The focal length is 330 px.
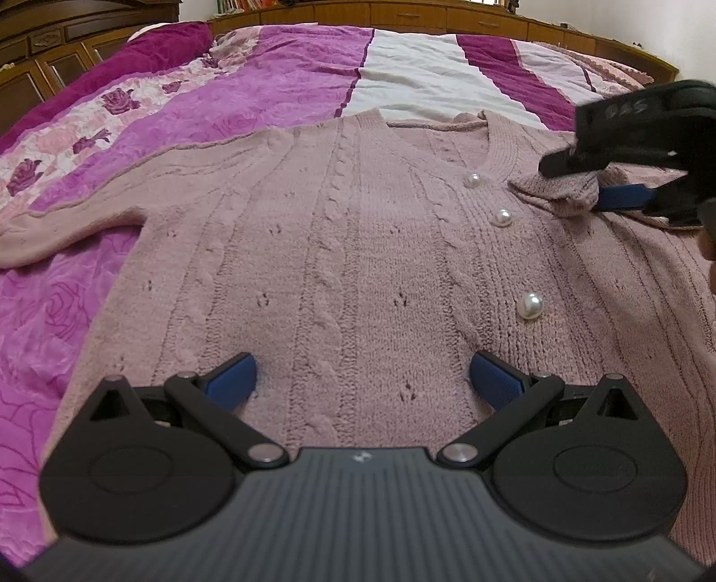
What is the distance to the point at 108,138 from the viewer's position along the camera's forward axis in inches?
17.87

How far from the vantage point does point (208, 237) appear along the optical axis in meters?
0.20

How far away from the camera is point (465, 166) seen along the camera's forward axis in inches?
11.23

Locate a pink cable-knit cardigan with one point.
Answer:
(358, 251)

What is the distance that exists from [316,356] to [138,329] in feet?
0.32

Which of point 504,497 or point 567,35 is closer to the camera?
point 504,497

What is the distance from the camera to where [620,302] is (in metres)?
0.15

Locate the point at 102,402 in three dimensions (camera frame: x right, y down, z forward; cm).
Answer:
(-7.0, 3.4, 6.3)

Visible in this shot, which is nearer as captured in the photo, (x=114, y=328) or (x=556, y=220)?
(x=114, y=328)

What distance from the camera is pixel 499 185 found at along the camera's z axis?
0.820 ft

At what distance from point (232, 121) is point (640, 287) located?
0.49 meters

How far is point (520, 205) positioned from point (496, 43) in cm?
100.7

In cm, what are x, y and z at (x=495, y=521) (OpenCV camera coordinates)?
(2.2, 4.0, 4.0)

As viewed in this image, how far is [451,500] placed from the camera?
0.05m

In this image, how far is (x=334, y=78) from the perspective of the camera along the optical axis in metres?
0.62

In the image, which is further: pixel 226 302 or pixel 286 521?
pixel 226 302

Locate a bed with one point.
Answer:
(430, 76)

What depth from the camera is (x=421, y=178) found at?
261 mm

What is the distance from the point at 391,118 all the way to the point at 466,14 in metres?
2.30
